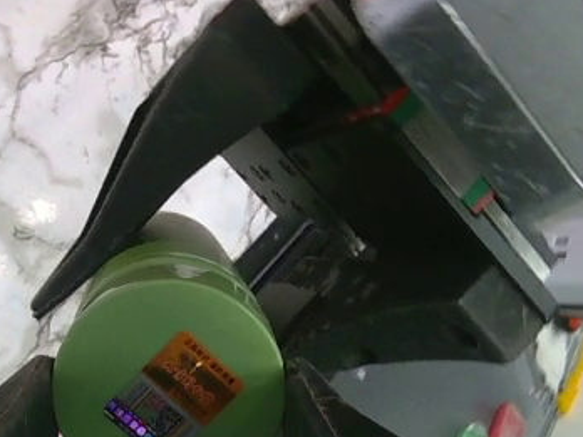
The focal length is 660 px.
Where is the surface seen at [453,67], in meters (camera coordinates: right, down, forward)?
(0.019, -0.017, 0.082)

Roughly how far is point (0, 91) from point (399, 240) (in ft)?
0.973

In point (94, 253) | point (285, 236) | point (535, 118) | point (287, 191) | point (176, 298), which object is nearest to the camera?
point (535, 118)

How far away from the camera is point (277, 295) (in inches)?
8.28

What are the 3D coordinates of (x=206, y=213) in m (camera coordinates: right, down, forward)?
(-0.065, -0.004, 0.500)

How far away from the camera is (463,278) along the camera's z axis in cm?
14.4

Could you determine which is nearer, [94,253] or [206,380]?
[206,380]

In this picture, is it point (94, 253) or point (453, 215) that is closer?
point (453, 215)

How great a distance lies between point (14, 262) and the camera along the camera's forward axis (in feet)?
1.223

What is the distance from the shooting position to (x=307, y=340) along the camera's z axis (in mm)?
174

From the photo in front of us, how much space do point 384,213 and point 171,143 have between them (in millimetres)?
53

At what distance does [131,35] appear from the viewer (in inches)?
17.81

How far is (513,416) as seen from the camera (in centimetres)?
89.2

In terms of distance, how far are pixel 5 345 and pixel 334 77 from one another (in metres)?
0.302

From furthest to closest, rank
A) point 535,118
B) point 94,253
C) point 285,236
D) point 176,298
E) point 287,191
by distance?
point 285,236 → point 287,191 → point 94,253 → point 176,298 → point 535,118

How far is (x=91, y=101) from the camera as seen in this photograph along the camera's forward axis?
1.387ft

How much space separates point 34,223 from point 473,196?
1.022 feet

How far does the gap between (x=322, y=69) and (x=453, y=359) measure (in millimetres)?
72

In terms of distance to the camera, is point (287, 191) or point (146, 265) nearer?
point (146, 265)

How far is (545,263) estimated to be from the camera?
0.153 meters

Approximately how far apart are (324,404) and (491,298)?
0.050m

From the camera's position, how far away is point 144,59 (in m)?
0.461

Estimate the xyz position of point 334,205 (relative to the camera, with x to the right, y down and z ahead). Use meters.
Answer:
(0.011, -0.003, 0.180)
